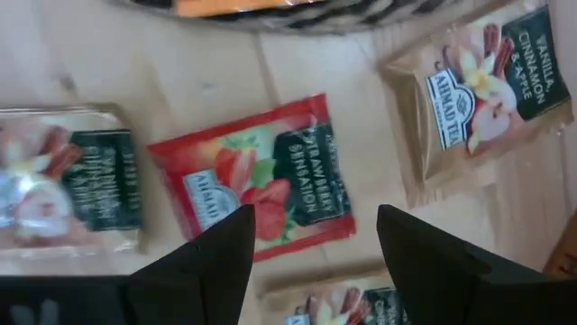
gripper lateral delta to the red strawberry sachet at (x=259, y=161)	left 23mm
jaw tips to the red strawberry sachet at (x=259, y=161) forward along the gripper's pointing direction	21mm
